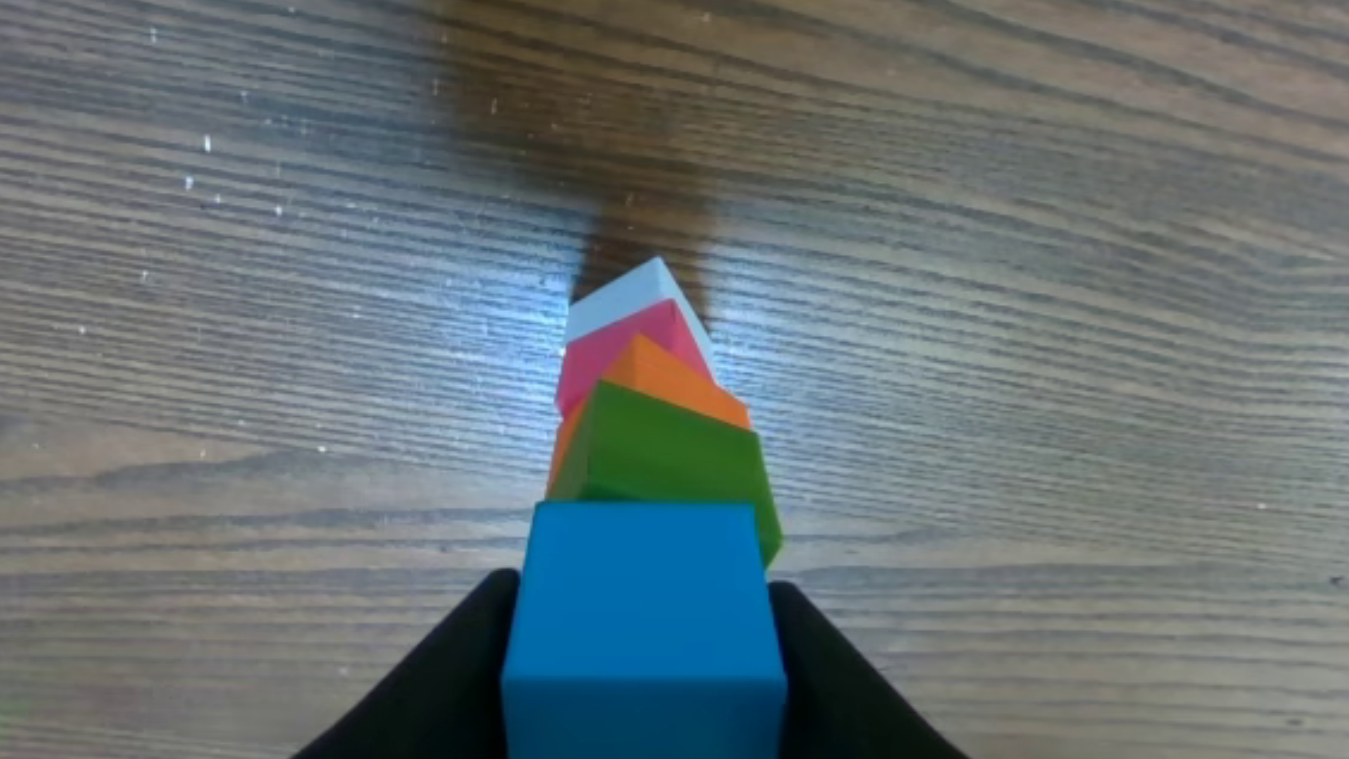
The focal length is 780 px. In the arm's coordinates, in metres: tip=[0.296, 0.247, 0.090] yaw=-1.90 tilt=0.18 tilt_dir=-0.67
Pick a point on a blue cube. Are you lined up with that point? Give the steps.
Blue cube: at (645, 640)
Spot straight below the gripper: (644, 609)
Error right in the image ~ 0.001 m
Error up in the image ~ 0.008 m, after correcting for the viewing angle (in raw pixels, the point is below the landing spot)
Image right, in the arm's axes = (cos(yaw), sin(yaw)) = (cos(-1.90), sin(-1.90)) = (-0.323, -0.946)
Image up, in the arm's axes = (-sin(yaw), cos(yaw)) = (0.946, -0.323)
Move = error right * image right + error up * image up = 0.001 * (-0.323, -0.946) + 0.008 * (0.946, -0.323) = (0.007, -0.004) m
Goal = tip + move = (0.296, 0.247) + (0.007, -0.004) = (0.303, 0.243) m
Distance to move = sqrt(0.007**2 + (-0.004)**2) = 0.008 m
Lined up (within 0.02 m)? 0.008 < 0.02, so yes
